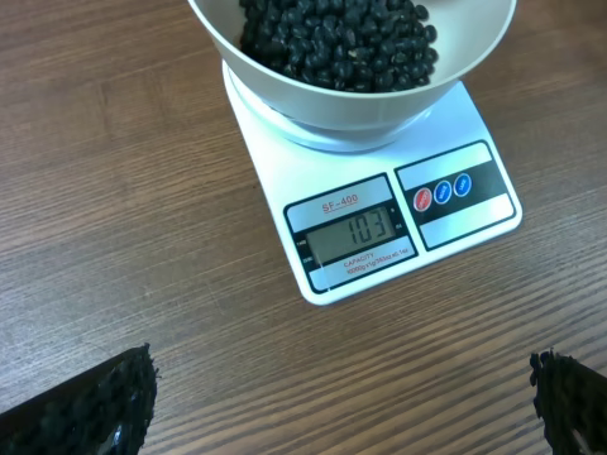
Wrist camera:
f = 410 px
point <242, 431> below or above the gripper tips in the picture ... below
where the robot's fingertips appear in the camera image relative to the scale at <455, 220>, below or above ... below
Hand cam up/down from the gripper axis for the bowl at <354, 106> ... up
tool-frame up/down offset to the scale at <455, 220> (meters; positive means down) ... 0.037
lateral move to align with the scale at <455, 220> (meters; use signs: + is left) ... -0.063
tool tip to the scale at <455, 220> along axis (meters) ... 0.164
